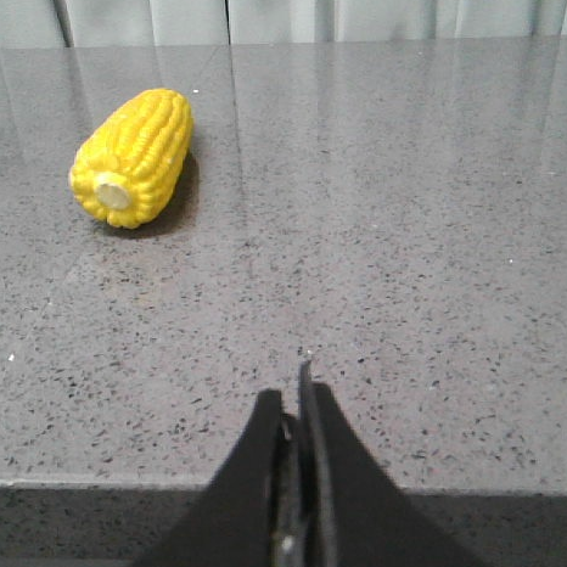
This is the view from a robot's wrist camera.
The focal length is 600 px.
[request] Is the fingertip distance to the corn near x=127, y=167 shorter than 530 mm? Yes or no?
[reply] Yes.
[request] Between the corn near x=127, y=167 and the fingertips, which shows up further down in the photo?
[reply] The fingertips.
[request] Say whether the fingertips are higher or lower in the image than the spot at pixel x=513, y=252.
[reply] Lower.
